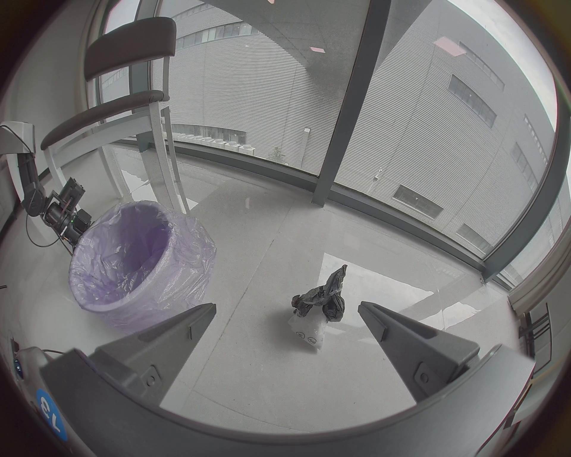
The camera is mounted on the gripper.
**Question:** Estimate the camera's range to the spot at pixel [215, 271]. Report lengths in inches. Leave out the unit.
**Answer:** 17.3

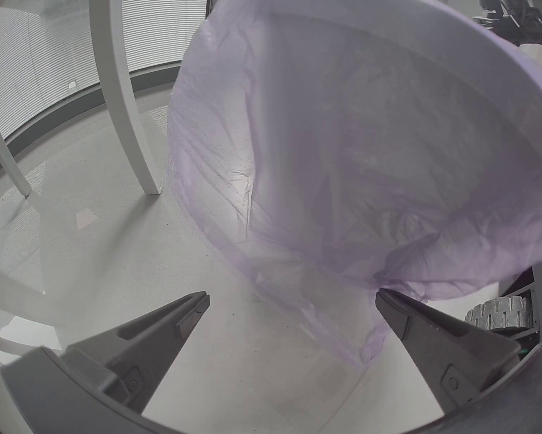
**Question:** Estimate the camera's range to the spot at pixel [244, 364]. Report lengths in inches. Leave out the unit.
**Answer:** 6.8

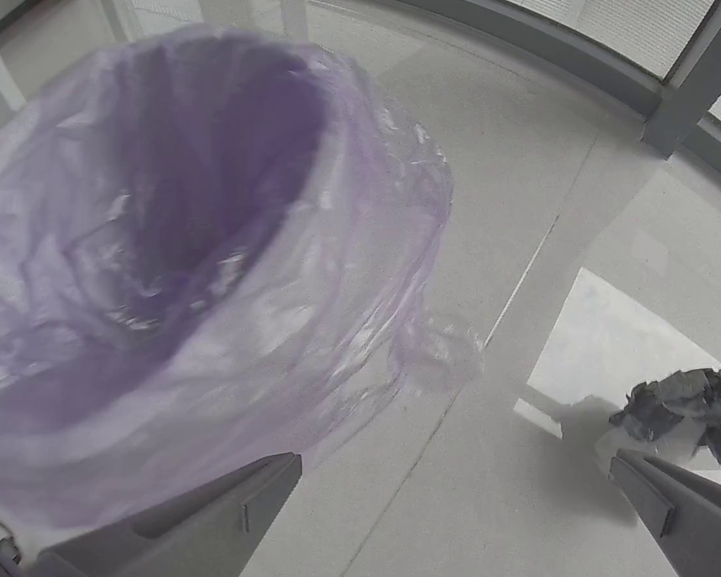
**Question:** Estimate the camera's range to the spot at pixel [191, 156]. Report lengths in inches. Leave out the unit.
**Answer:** 7.9

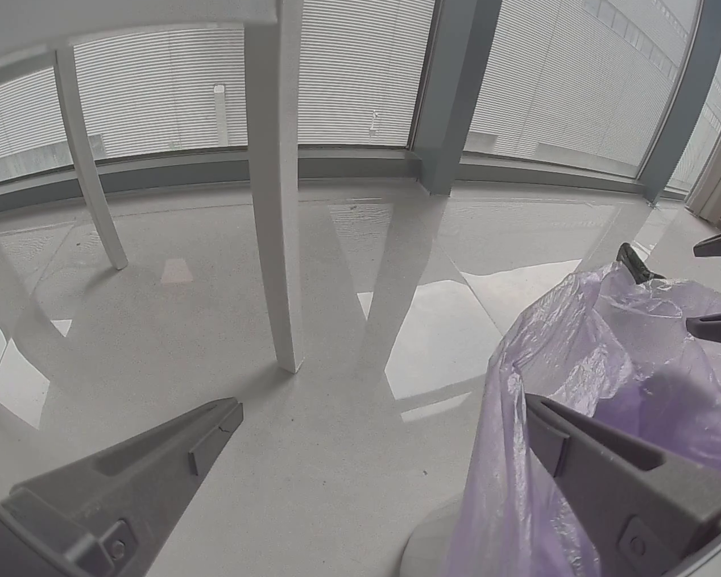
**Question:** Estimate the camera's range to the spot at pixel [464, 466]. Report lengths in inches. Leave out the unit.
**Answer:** 12.1

